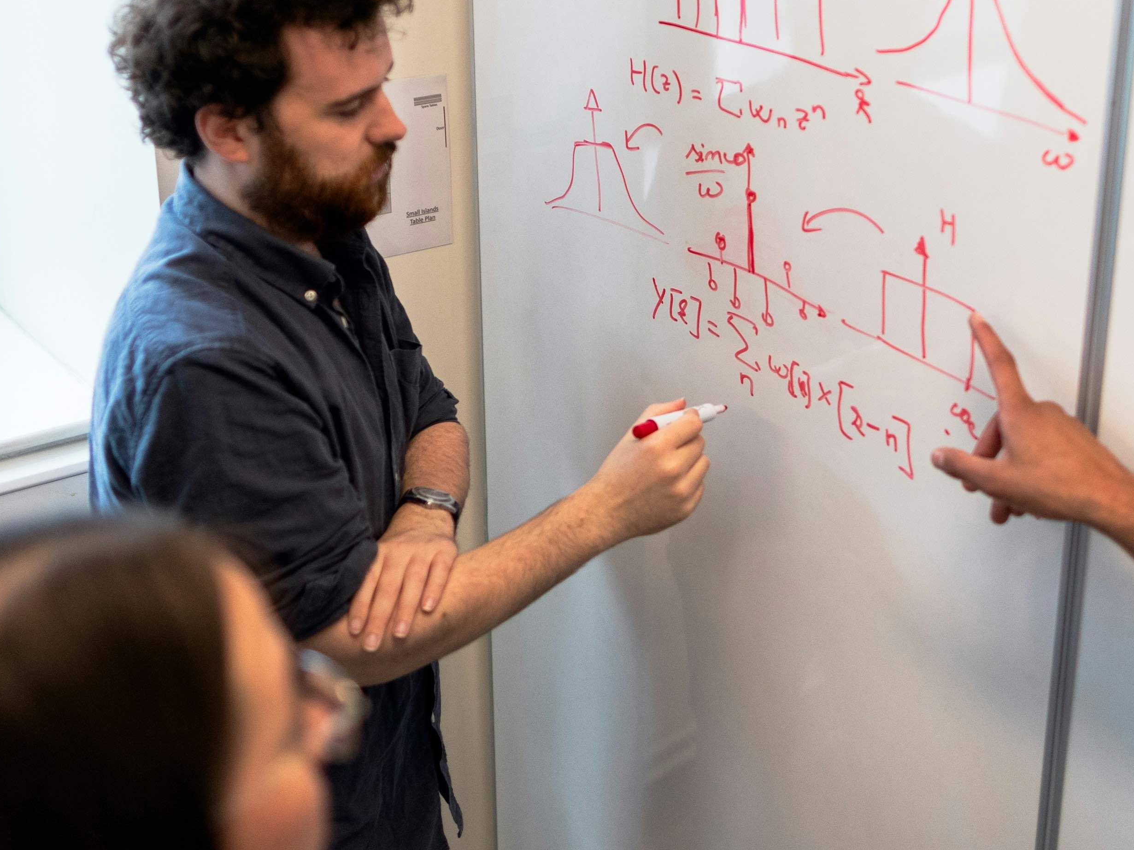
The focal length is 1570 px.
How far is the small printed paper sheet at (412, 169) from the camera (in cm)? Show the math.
Endpoints: (410, 77), (409, 253)
True size ≈ 21.1 cm
Size in pixels = √((410 - 409)² + (253 - 77)²) = 176 px
Distance = focal length · true size / size in pixels = 1570 · 21.1 / 176 = 188.2 cm
